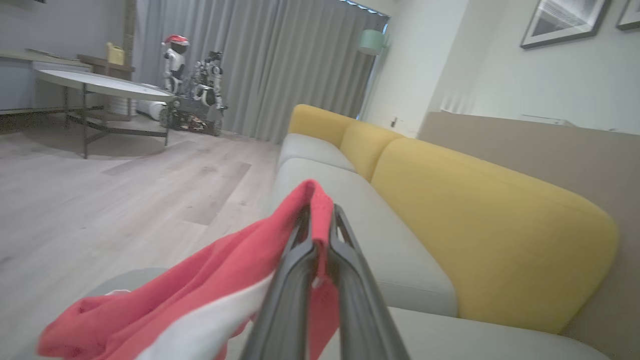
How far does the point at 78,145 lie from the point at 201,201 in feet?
3.53

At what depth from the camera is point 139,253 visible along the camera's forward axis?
0.91m

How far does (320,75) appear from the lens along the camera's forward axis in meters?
3.56

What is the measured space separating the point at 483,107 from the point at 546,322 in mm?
1429

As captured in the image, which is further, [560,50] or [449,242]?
[560,50]

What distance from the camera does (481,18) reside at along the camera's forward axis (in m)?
1.66

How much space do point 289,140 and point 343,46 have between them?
2.02 m

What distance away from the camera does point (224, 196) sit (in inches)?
62.23

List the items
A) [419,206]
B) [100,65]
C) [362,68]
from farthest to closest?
1. [362,68]
2. [100,65]
3. [419,206]

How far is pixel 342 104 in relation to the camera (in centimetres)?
371.3

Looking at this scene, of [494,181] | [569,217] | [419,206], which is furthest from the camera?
[419,206]

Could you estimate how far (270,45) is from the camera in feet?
11.07

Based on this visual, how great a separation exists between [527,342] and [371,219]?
52.0cm

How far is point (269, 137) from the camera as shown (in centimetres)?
372.8

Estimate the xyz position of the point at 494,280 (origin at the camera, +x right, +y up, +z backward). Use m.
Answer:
(0.465, -0.266, -0.625)

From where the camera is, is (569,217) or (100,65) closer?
(569,217)

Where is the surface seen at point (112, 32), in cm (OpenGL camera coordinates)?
(-213.3, 152.3, -246.1)

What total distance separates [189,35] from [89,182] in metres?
2.78

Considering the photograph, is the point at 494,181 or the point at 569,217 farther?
the point at 494,181

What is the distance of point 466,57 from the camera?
1.73 m

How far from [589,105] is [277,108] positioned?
3.25 meters

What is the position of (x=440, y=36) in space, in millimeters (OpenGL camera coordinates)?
(931, 1115, -1908)

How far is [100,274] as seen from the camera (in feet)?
2.52
